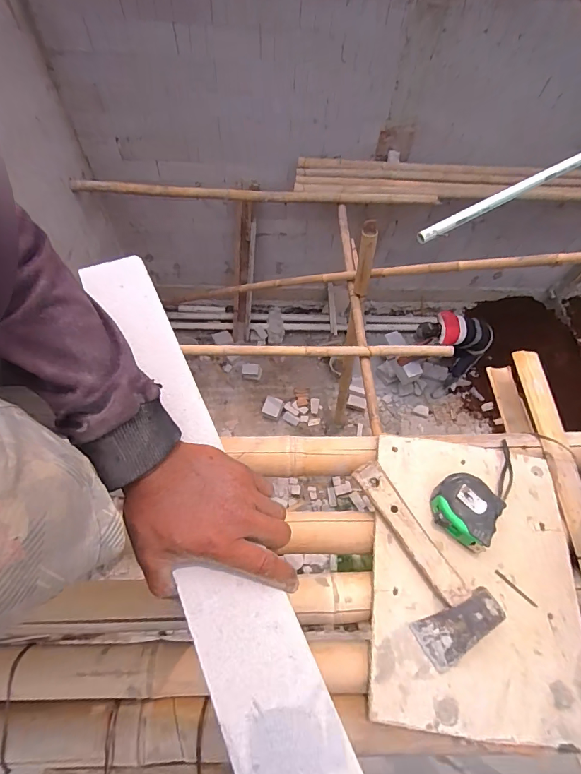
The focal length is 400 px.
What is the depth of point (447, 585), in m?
0.472
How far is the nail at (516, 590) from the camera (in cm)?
48.6
